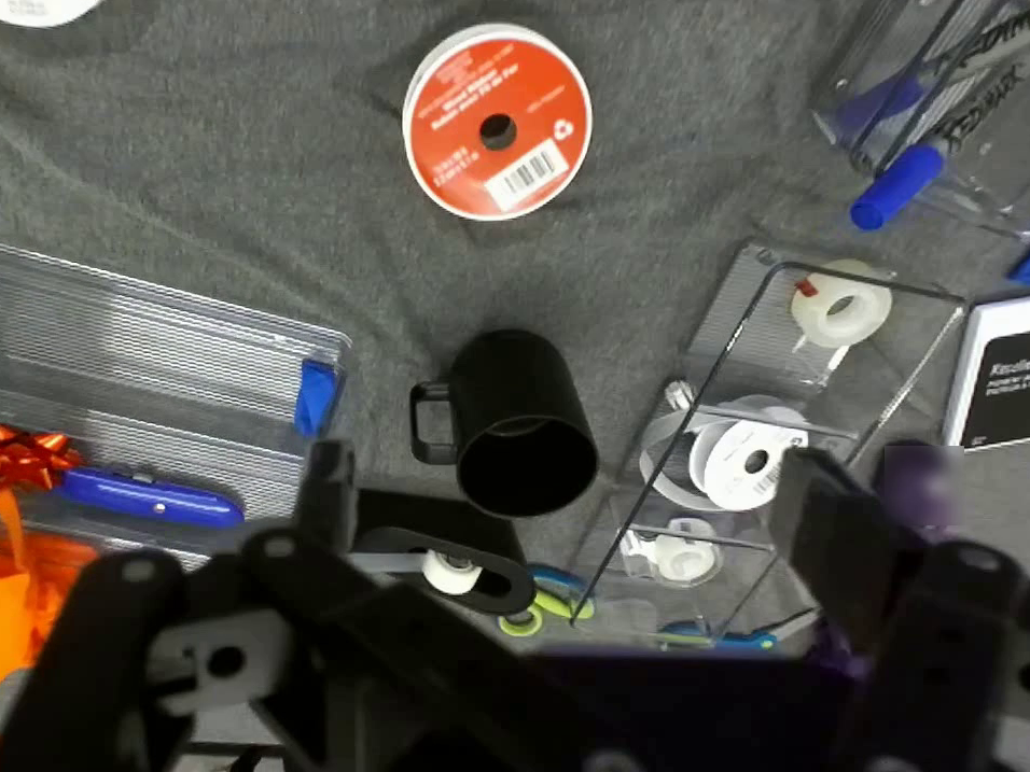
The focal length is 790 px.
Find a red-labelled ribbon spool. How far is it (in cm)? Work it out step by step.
Position in the image: (496, 170)
Edge pixels: (402, 122), (592, 122)
Apparent span = 592 - 402 = 190 px
True span ≈ 10.1 cm
Depth = focal length · true span / apparent span = 790 · 10.1 / 190 = 42.0 cm
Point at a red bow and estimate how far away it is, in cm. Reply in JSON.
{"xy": [17, 458], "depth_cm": 48.7}
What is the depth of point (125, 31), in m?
0.411
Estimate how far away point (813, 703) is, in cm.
8.8
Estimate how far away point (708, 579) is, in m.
0.679
